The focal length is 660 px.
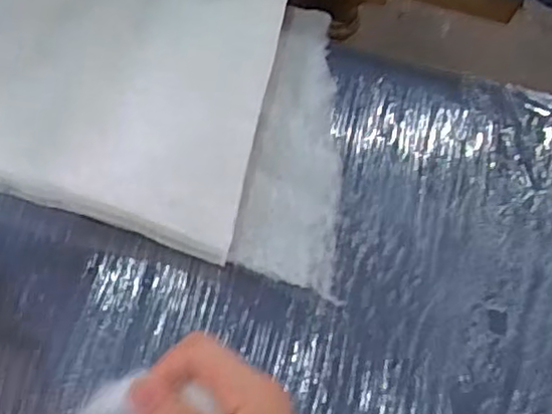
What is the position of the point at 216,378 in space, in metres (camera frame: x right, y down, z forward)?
(-0.033, 0.092, 0.369)

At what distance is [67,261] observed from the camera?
0.799 meters

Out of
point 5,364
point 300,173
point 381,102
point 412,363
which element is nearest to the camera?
point 5,364

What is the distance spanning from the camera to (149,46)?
0.869 meters

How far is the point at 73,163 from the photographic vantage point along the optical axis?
2.591 feet

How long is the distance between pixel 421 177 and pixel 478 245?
117 millimetres

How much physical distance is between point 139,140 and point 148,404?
493mm

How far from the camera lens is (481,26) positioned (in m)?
1.983

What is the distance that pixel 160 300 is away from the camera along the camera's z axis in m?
0.799

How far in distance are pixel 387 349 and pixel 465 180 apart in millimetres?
280

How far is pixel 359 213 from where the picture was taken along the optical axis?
0.899 metres

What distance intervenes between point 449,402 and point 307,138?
0.372 metres

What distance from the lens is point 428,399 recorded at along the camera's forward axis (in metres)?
0.799

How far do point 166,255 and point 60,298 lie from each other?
0.448 feet

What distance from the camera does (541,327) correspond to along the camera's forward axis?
85.5 centimetres

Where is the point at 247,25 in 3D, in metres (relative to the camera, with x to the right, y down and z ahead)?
(-0.040, -0.260, 0.920)

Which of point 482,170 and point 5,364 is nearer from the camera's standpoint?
point 5,364

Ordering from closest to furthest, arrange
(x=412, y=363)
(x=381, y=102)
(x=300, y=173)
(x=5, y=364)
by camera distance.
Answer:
(x=5, y=364)
(x=412, y=363)
(x=300, y=173)
(x=381, y=102)

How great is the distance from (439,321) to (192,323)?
0.300 m

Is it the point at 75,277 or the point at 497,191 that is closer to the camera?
the point at 75,277

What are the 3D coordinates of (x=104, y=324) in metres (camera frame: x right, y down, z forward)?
(-0.204, 0.137, 0.778)

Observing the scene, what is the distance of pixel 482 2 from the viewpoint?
3.474 feet

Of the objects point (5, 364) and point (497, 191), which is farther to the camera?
point (497, 191)
